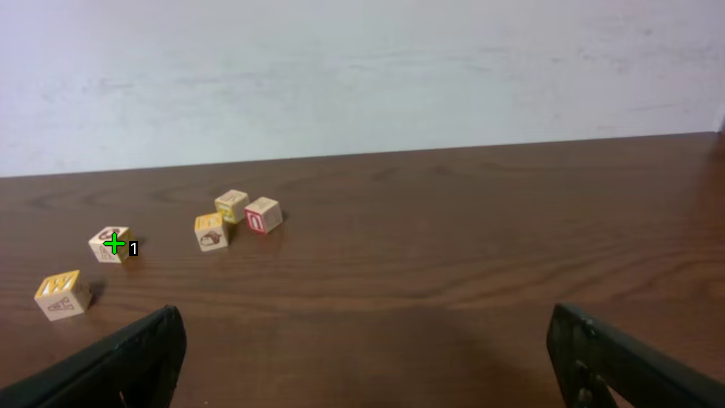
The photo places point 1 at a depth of 39.6 centimetres.
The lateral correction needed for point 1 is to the left.
